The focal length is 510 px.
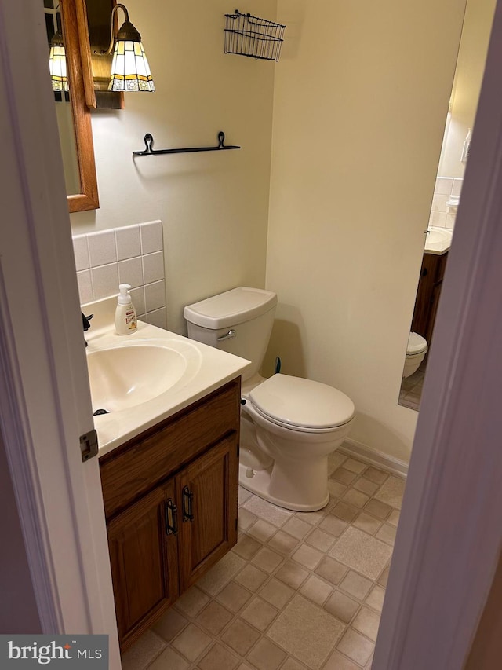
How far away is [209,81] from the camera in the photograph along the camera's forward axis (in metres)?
1.90

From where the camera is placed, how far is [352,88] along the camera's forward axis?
6.64 feet

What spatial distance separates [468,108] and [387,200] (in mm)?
434

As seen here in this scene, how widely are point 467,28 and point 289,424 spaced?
151cm

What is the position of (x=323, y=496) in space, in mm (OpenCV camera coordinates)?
(308, 683, 2164)

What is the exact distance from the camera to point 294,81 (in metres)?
2.16

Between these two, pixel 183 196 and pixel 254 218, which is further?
pixel 254 218

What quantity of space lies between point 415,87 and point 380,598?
1.83m

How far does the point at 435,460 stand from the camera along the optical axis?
53 centimetres

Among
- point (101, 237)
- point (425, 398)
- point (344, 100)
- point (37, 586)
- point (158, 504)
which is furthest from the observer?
point (344, 100)

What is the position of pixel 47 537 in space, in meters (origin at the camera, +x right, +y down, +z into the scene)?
(-0.38, 0.38, 0.96)

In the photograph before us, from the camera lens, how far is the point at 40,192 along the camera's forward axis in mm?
766

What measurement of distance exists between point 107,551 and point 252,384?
48.5 inches

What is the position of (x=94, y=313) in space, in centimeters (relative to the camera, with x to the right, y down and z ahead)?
(-53, -7, 171)

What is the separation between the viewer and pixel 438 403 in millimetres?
514

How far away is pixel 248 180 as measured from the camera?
87.9 inches

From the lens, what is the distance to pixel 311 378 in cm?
257

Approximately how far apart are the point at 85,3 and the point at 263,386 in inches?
57.1

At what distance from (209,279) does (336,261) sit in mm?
578

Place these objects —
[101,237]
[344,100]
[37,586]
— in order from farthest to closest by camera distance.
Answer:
[344,100], [101,237], [37,586]

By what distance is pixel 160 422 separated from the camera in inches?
51.9

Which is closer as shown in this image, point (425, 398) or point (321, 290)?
point (425, 398)
